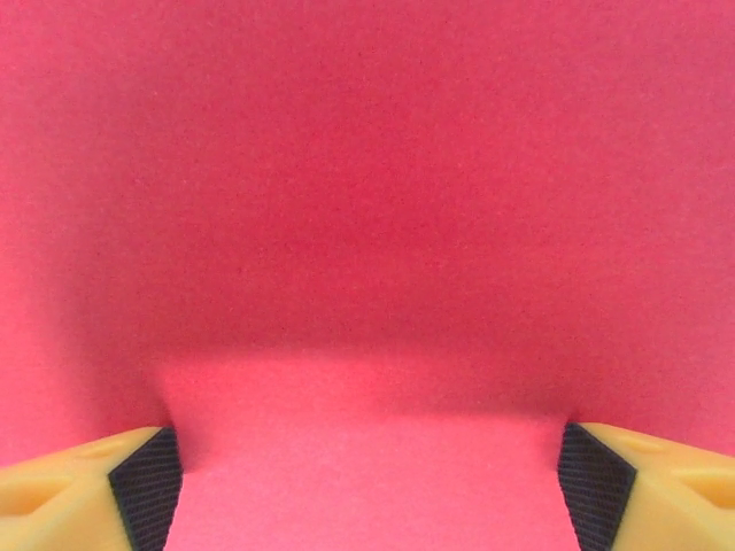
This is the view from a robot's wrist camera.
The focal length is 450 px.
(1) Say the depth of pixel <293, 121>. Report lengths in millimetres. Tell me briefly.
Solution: The estimated depth of pixel <293, 121> from the camera is 62 millimetres.
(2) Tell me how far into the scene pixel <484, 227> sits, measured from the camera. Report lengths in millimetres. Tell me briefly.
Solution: From the viewpoint of this photo, pixel <484, 227> is 68 millimetres away.
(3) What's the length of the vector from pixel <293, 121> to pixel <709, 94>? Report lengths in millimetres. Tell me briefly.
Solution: The distance from pixel <293, 121> to pixel <709, 94> is 57 millimetres.
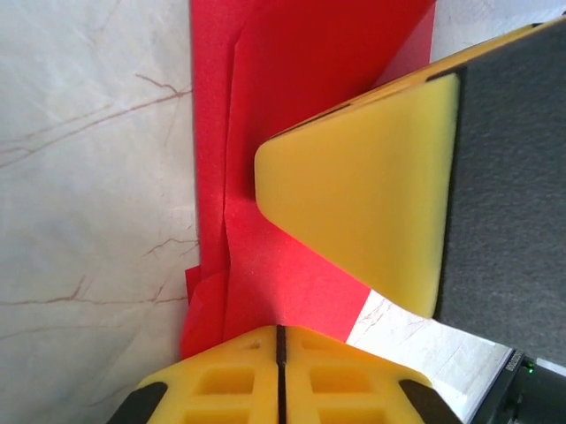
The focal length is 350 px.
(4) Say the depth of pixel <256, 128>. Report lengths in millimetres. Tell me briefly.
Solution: The estimated depth of pixel <256, 128> from the camera is 75 millimetres.
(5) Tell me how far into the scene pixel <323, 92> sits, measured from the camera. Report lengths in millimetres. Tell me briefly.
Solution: From the viewpoint of this photo, pixel <323, 92> is 87 millimetres away.
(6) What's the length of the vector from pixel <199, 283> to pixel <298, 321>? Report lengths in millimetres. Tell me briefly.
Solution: The distance from pixel <199, 283> to pixel <298, 321> is 38 millimetres.
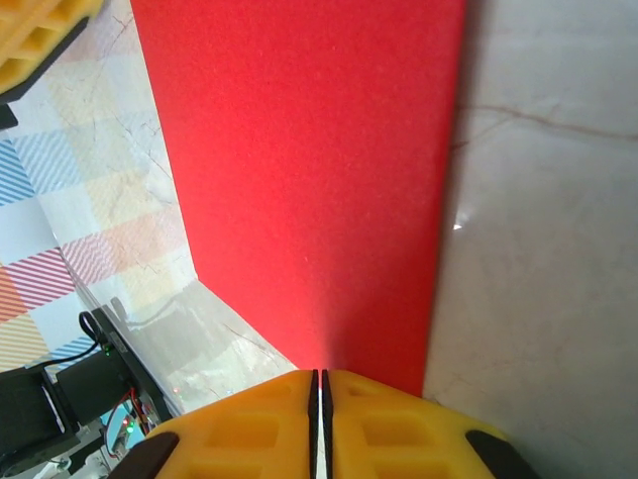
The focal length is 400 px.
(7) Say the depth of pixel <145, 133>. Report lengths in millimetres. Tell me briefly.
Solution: The estimated depth of pixel <145, 133> from the camera is 129 millimetres.
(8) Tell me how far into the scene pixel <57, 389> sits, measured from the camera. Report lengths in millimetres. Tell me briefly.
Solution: From the viewpoint of this photo, pixel <57, 389> is 378 millimetres away.
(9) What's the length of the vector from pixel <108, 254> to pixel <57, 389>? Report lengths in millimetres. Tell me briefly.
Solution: The distance from pixel <108, 254> to pixel <57, 389> is 197 millimetres.
